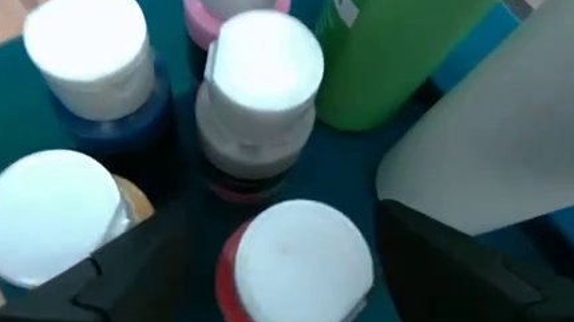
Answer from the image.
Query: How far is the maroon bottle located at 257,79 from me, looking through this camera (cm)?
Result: The maroon bottle located at 257,79 sits about 9.5 cm away.
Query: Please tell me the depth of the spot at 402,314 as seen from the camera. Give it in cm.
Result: About 9.7 cm from the camera.
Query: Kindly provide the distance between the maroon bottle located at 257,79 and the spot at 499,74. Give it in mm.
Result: Somewhere around 66 mm.
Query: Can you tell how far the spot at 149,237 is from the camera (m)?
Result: It's roughly 0.082 m from the lens.
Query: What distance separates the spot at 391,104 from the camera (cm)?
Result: Roughly 18.3 cm.
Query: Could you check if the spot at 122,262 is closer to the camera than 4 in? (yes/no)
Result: Yes.
